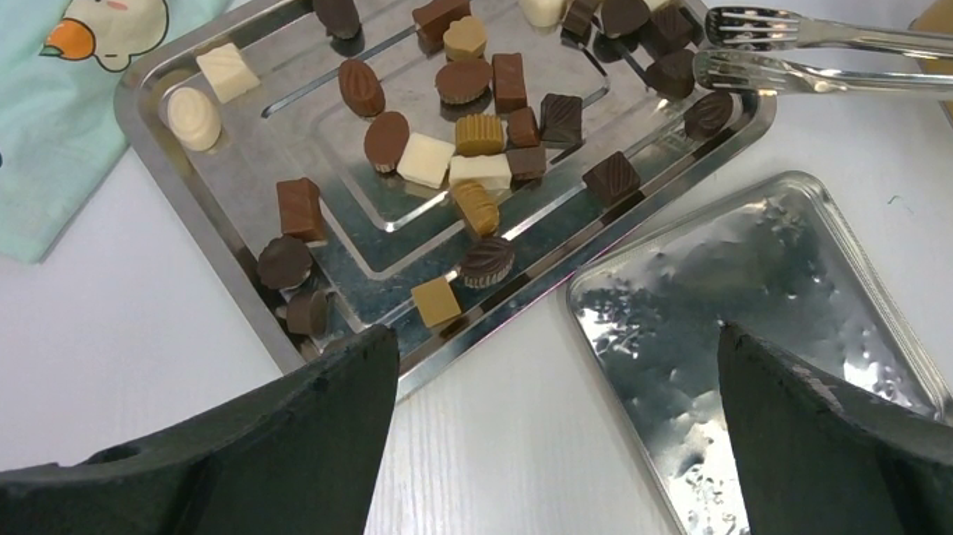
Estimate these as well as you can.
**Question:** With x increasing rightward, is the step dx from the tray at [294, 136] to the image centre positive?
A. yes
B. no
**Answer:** A. yes

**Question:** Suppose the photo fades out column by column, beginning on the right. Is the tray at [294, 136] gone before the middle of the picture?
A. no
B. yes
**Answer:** A. no

